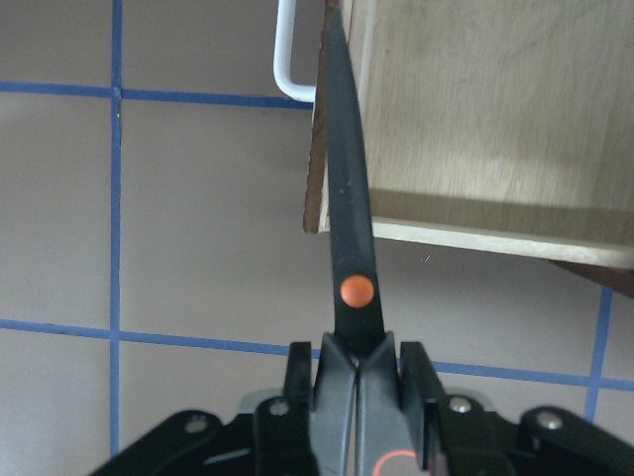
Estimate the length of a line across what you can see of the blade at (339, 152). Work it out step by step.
Actual span ≈ 10.4 cm
Edge pixels: (327, 35), (362, 356)
Apparent span = √((362 - 327)² + (356 - 35)²) = 323 px
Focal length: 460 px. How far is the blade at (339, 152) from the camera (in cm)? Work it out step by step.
Distance = focal length × actual span / apparent span = 460 × 10.4 / 323 = 14.8 cm
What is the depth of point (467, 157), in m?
0.304
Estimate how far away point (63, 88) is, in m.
0.453
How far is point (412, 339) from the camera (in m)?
0.439
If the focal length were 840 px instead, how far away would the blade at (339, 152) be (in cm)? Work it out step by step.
Distance = focal length × actual span / apparent span = 840 × 10.4 / 323 = 27.0 cm
